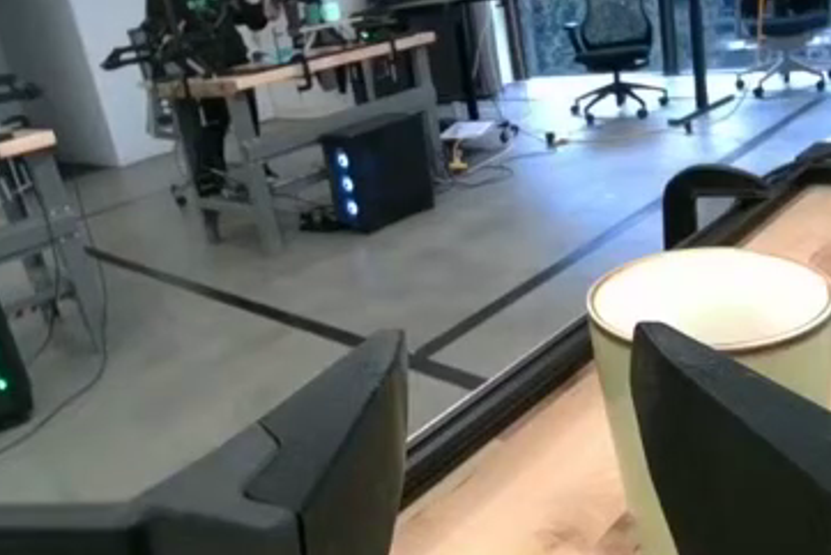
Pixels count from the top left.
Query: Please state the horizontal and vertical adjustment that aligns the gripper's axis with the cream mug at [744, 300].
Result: You'd move 10.2cm to the right and 6.7cm down.
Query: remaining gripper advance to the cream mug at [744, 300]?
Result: Approx. 16.0cm.
